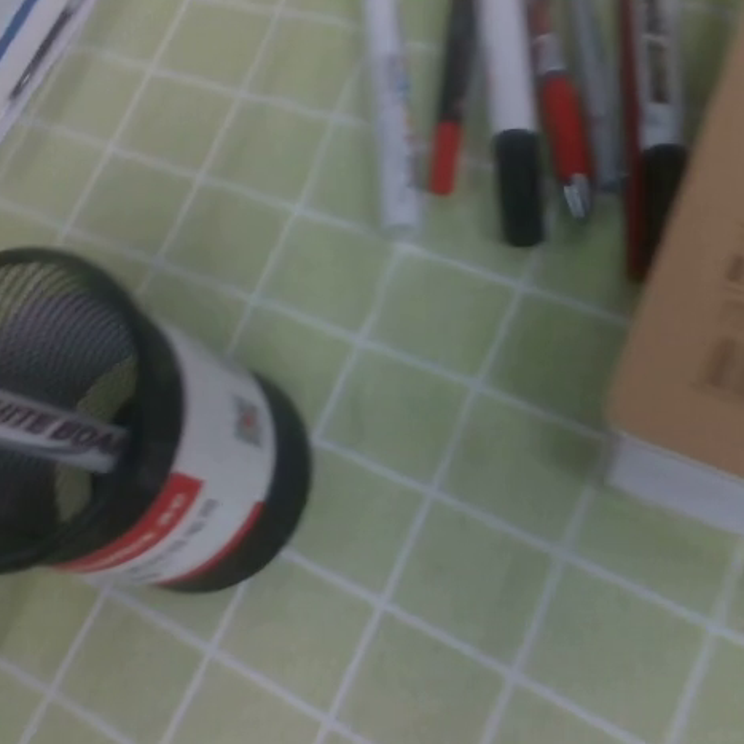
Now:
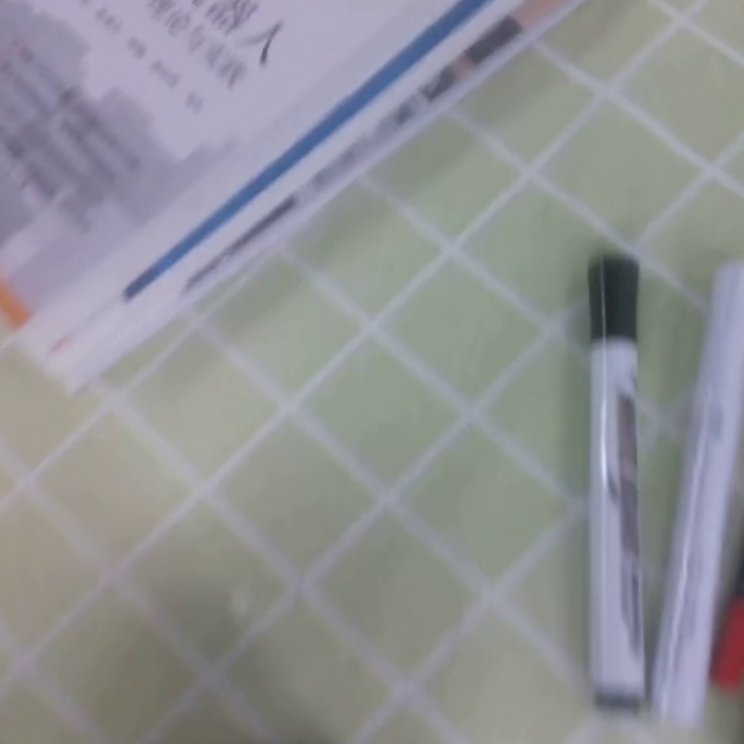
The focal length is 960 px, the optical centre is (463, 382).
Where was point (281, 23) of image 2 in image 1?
out of view
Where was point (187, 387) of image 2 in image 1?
[33, 167]
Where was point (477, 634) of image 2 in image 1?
[294, 238]
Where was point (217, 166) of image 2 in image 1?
out of view
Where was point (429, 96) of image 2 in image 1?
out of view
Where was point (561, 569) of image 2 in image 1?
[343, 168]
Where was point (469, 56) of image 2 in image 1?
out of view
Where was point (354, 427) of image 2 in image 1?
[163, 140]
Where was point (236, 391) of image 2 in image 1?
[70, 154]
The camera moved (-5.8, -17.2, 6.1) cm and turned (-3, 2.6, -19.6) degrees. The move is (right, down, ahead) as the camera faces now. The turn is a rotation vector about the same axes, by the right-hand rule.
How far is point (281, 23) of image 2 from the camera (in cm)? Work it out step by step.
In image 1: out of view, so can't triangulate
Depth by eye ~ 32.8 cm
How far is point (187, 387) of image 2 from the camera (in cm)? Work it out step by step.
In image 1: (33, 167)
Lens distortion: small
Without the rotation = (33, 167) rotated by (3, -2.6, 19.6) degrees = (83, -36)
Disparity in y = -36 - 387 = -423 px
Pixels from centre = -36 - 382 = -418 px
Depth = (focal length * move down - pixels from centre * move ahead) / disparity = (960 * (-17.2) - (-418) * 6.1) / (-423) = (-16512 - (-2549.8)) / (-423) = -13962.2 / (-423) = 33.0 cm
